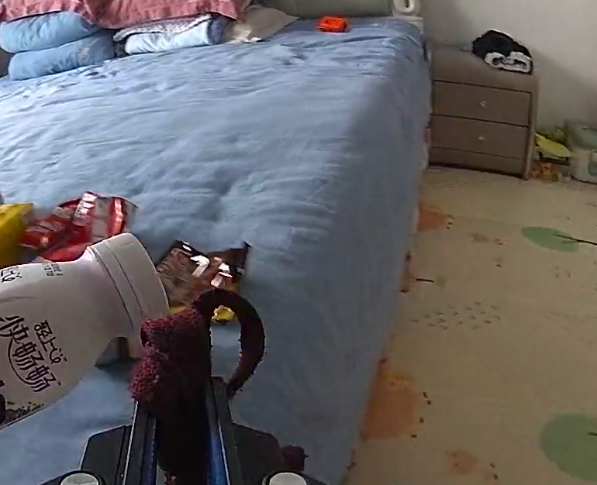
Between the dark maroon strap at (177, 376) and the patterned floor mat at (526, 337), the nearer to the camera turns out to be the dark maroon strap.
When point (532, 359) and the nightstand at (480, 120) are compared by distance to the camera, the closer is point (532, 359).
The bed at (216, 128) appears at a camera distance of 0.70m.
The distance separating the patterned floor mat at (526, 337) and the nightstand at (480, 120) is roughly 0.94m.
